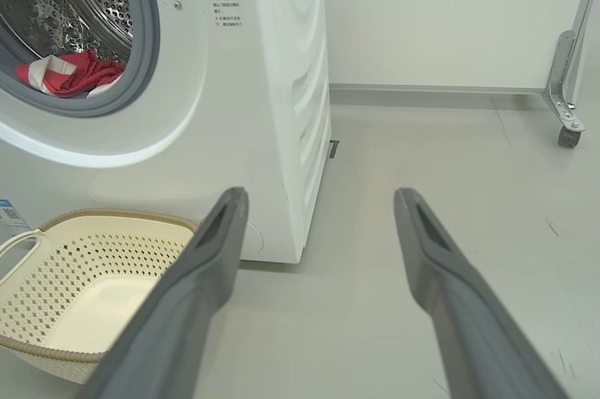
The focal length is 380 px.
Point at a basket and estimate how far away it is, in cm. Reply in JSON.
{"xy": [53, 312], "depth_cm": 58.1}
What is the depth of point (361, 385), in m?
0.51
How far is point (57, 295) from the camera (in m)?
0.59
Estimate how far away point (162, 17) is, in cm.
41.9
